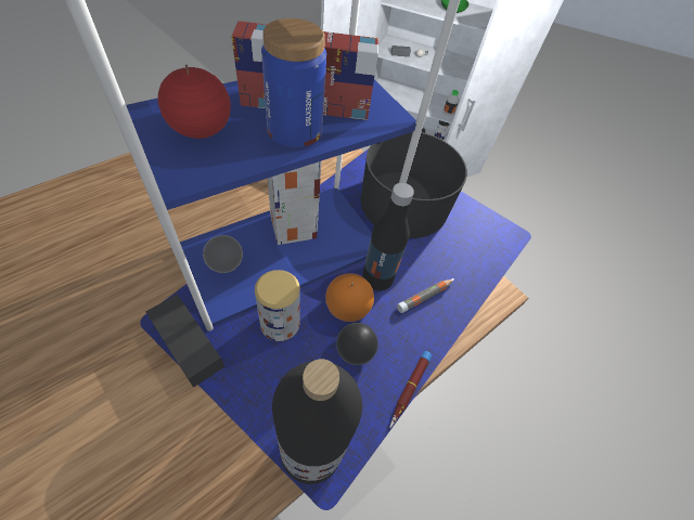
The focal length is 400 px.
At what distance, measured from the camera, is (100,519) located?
1.687 feet

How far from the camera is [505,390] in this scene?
1.475 meters

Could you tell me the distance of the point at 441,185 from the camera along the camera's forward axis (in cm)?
90.2

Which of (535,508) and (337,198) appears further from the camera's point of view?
(535,508)

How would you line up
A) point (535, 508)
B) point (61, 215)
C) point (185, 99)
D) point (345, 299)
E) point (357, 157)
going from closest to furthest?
point (185, 99) < point (345, 299) < point (61, 215) < point (357, 157) < point (535, 508)

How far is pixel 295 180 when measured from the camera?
2.133ft

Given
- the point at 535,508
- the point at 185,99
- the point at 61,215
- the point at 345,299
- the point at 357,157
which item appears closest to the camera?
the point at 185,99

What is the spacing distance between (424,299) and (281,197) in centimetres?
31.1

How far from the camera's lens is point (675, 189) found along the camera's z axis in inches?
87.96

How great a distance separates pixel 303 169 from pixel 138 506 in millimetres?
517

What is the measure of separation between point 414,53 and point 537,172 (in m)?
0.918

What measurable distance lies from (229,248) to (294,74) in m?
0.347

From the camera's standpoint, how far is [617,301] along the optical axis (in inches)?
69.05

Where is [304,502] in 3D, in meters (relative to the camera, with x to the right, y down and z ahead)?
(-0.128, 0.727, 1.214)

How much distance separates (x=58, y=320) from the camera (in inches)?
25.96

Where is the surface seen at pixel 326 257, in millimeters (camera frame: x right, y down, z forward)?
(-38, -5, 769)

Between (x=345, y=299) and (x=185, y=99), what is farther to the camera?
(x=345, y=299)

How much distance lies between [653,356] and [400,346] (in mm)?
1479

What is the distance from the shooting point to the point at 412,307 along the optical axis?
0.726 meters

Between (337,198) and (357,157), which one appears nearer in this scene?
(337,198)

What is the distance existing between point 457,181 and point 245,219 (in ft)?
1.437

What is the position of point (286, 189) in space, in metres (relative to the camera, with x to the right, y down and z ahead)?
(-0.098, -0.116, 0.660)

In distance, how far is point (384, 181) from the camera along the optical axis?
91.4 cm
